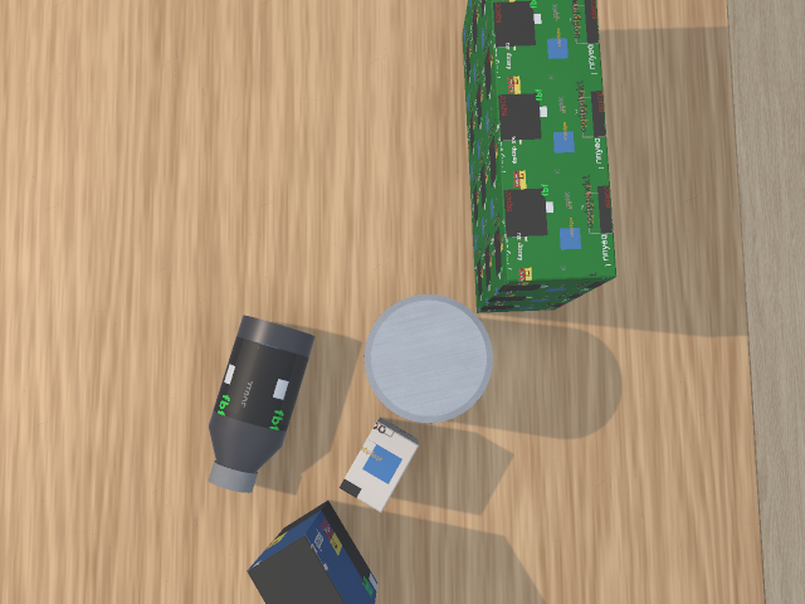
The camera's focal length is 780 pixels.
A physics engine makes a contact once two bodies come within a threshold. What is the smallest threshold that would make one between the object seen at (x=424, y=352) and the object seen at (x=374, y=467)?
1 centimeter
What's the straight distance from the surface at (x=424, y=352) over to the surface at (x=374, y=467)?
8 centimeters
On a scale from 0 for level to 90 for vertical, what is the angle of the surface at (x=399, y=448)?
0°
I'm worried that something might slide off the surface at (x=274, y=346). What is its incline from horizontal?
12°
